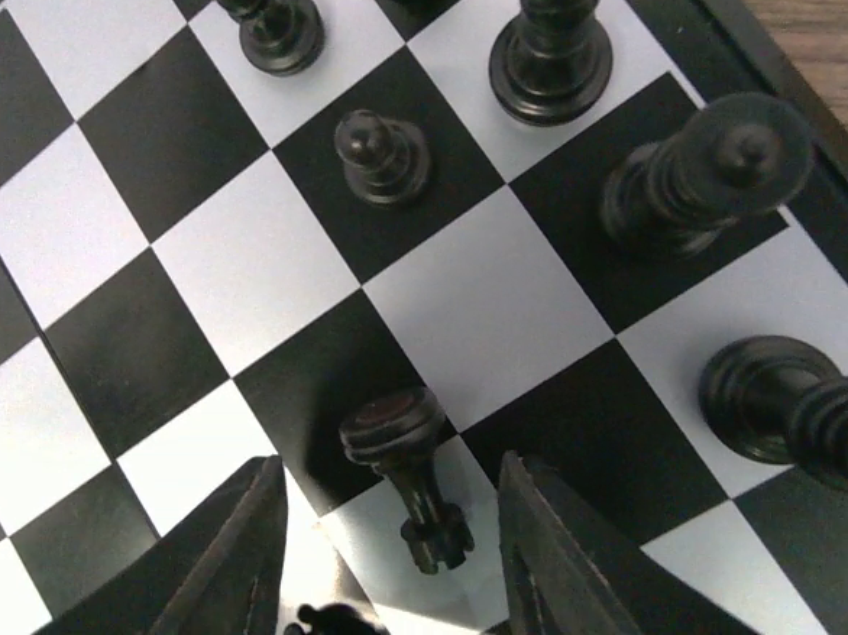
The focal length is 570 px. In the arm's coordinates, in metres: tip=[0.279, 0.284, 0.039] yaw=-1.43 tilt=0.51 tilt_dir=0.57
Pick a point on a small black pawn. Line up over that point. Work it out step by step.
Small black pawn: at (281, 35)
Where the gripper would land: (392, 491)
Offset right in the image ≈ -0.018 m
Offset up in the image ≈ 0.078 m
Image right, in the arm's axes = (cos(yaw), sin(yaw)) = (cos(-1.43), sin(-1.43)) = (0.140, -0.990)
Image up, in the arm's axes = (-sin(yaw), cos(yaw)) = (0.990, 0.140)
Move = offset right × image right + offset up × image up = -0.018 × (0.140, -0.990) + 0.078 × (0.990, 0.140) = (0.075, 0.029) m
New position = tip + move = (0.279, 0.284) + (0.075, 0.029) = (0.354, 0.313) m
Length of the move = √(0.075² + 0.029²) = 0.080 m
Already lined up (within 0.02 m)? 0.080 ≥ 0.02, so no
